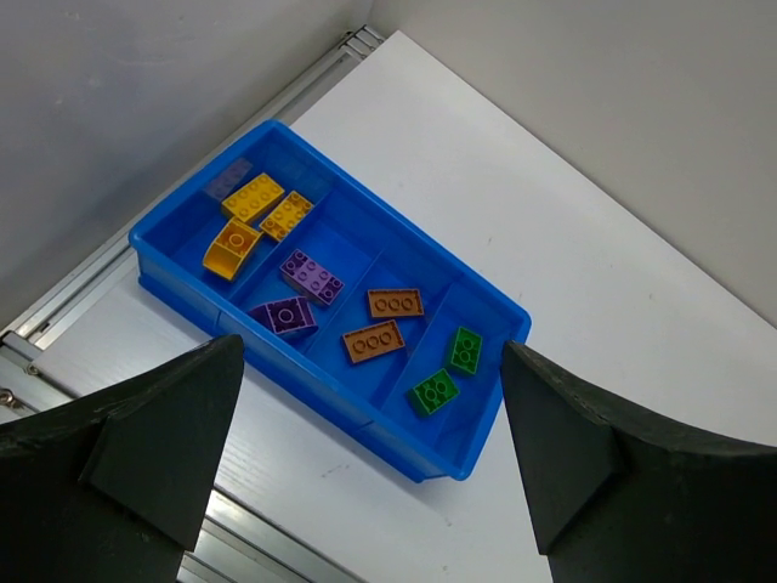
Suppose the blue tray seen at column 352, row 231 and the yellow lego seen at column 255, row 199 traded containers that were each made to measure. Which would end up not fitting, the yellow lego seen at column 255, row 199 or the blue tray seen at column 352, row 231?

The blue tray.

If a lidar swept both from the same distance, which of the blue tray seen at column 352, row 231 or the yellow lego seen at column 255, row 199 would it hit with fewer beams?

The yellow lego.

